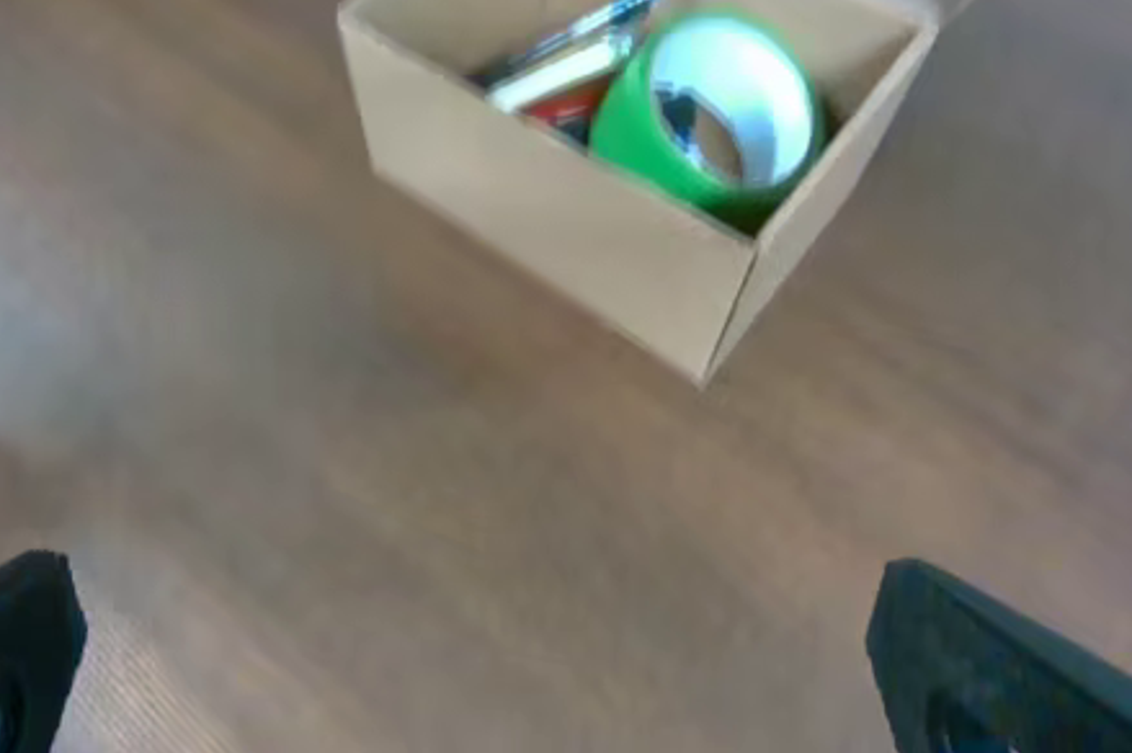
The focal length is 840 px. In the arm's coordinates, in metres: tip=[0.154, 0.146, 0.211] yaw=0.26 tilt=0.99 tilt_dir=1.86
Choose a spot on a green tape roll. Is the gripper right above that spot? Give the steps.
Green tape roll: pixel (710, 122)
Going straight down, the gripper lands at: (503, 739)
Gap right in the picture ≈ 0.104 m
Gap up in the picture ≈ 0.271 m
Picture right, in the arm's axes = (cos(yaw), sin(yaw)) = (cos(0.26), sin(0.26)) = (0.966, 0.257)
Picture up, in the arm's axes = (-sin(yaw), cos(yaw)) = (-0.257, 0.966)
Move = gap right * picture right + gap up * picture up = 0.104 * (0.966, 0.257) + 0.271 * (-0.257, 0.966) = (0.031, 0.289) m
New position = tip + move = (0.154, 0.146) + (0.031, 0.289) = (0.185, 0.435) m
Length of the move = sqrt(0.031^2 + 0.289^2) = 0.291 m
Lined up (within 0.02 m)? 0.291 >= 0.02, so no
